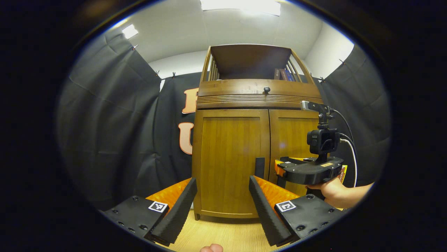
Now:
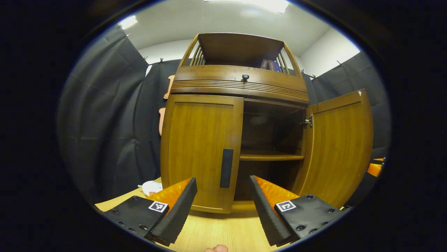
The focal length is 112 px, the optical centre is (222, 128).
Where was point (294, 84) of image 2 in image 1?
[309, 92]
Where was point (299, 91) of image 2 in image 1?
[314, 98]
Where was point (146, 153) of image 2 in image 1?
[166, 165]
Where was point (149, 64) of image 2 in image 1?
[162, 79]
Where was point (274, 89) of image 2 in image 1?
[293, 99]
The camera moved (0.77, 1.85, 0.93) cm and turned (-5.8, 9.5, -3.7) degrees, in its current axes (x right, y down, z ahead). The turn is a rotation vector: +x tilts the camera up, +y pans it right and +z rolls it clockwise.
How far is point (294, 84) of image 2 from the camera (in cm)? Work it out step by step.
Match in image 1: (309, 92)
Lens distortion: too large to triangulate
Estimated depth ≈ 34.9 cm
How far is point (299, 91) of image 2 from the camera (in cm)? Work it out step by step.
Match in image 1: (314, 98)
Lens distortion: too large to triangulate
Estimated depth ≈ 34.4 cm
